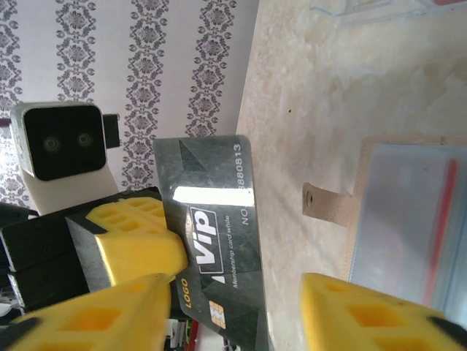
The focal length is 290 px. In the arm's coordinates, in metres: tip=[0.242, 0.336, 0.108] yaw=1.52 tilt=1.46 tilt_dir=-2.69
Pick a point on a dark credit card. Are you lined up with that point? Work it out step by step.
Dark credit card: pixel (216, 235)
Going straight down, the gripper lands at: (457, 299)
Error right in the image: about -0.007 m
Error up in the image: about 0.020 m
Image right, in the arm's axes = (cos(yaw), sin(yaw)) = (cos(1.52), sin(1.52)) = (0.051, 0.999)
Image up, in the arm's axes = (-sin(yaw), cos(yaw)) = (-0.999, 0.051)
Move = error right * image right + error up * image up = -0.007 * (0.051, 0.999) + 0.020 * (-0.999, 0.051) = (-0.020, -0.006) m
Goal = tip + move = (0.242, 0.336) + (-0.020, -0.006) = (0.222, 0.330) m
Distance to move = sqrt((-0.020)^2 + (-0.006)^2) = 0.021 m
Lined up (within 0.02 m)? 0.021 >= 0.02, so no
